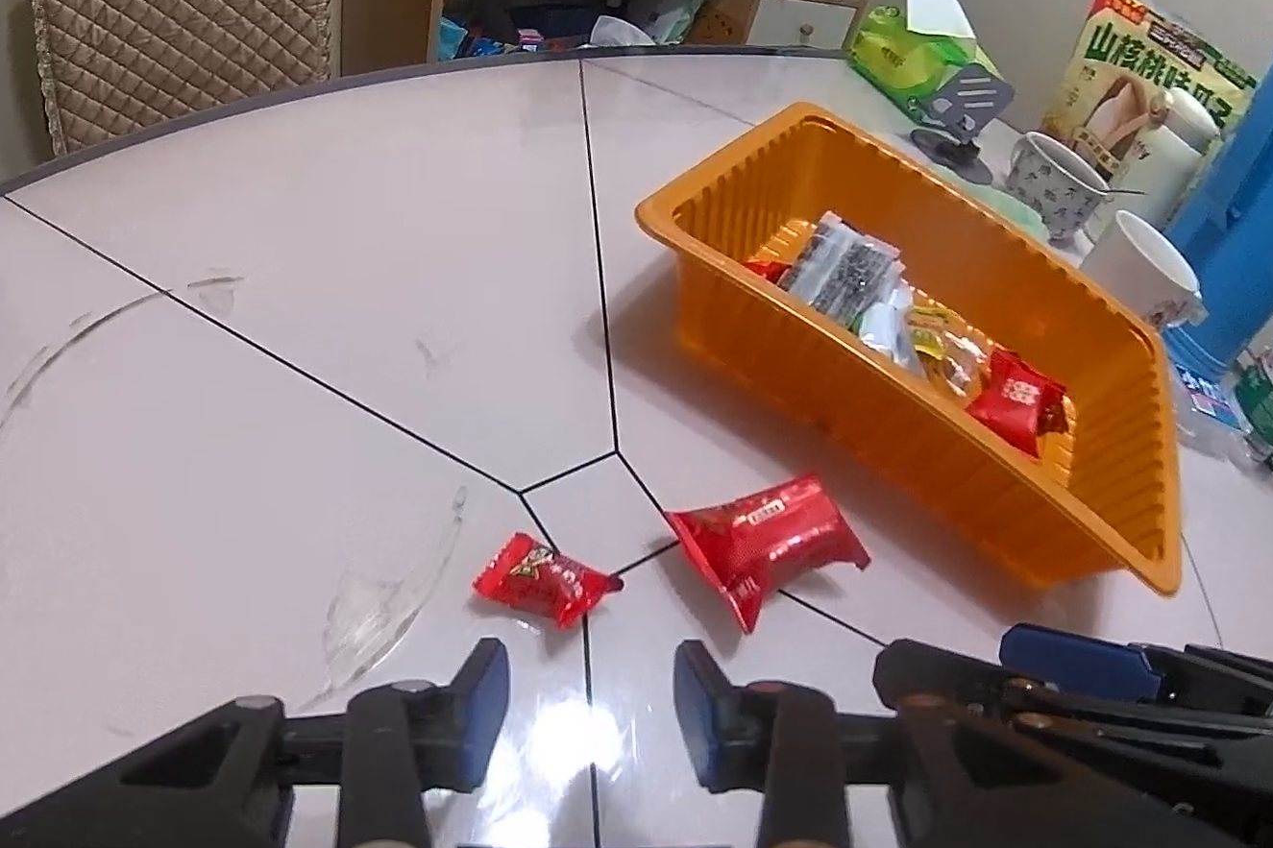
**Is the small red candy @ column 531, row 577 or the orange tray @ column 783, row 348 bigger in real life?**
the orange tray

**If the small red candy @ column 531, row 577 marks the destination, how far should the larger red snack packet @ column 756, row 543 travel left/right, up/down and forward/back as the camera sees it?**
left 7.5cm, down 1.0cm, back 1.1cm

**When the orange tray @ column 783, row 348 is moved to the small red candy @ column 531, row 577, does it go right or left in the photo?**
left

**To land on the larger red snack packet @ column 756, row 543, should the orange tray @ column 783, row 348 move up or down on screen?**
down

